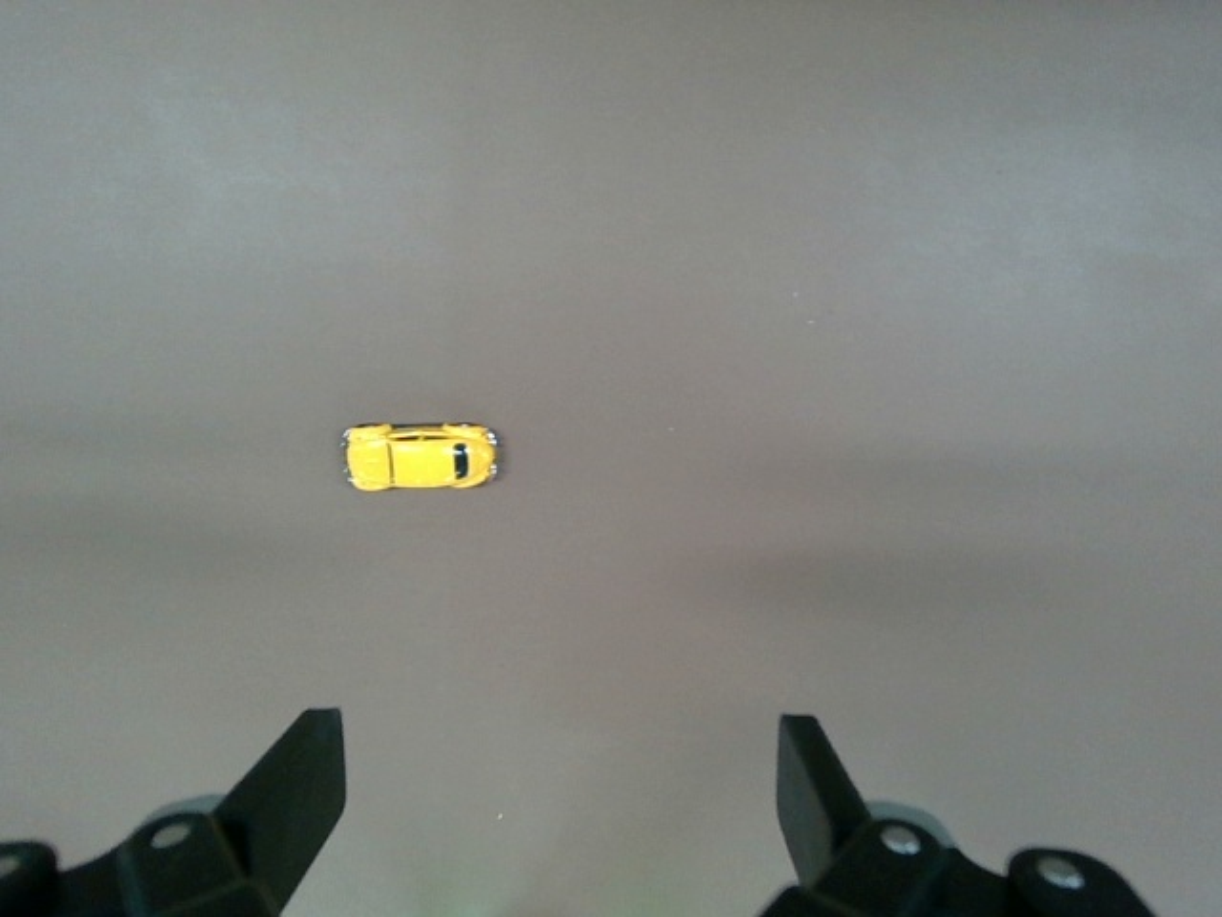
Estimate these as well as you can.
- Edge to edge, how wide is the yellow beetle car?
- About 4.4 centimeters, judging by the image.
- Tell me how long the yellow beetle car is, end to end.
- I'd guess 10.7 centimeters.
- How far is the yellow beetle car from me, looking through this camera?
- Somewhere near 52.5 centimeters.
